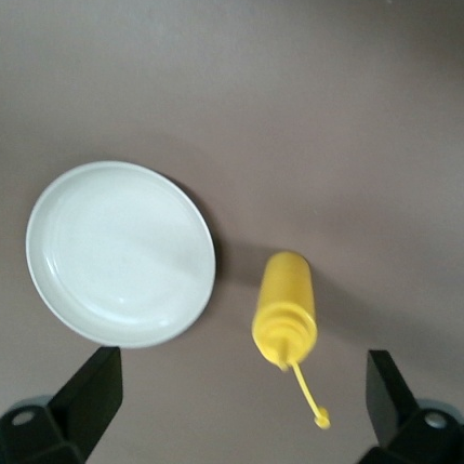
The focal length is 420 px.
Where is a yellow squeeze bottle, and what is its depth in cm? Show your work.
Position in the image: (284, 326)
Opposite edges: (258, 346), (315, 338)
Apparent size = √((315 − 258)² + (346 − 338)²) = 58 px
Physical size ≈ 4.2 cm
Distance = focal length × physical size ÷ apparent size = 420 × 4.2 ÷ 58 = 30.4 cm
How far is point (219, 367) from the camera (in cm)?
47.6
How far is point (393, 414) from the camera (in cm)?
11.6
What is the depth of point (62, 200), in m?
0.43
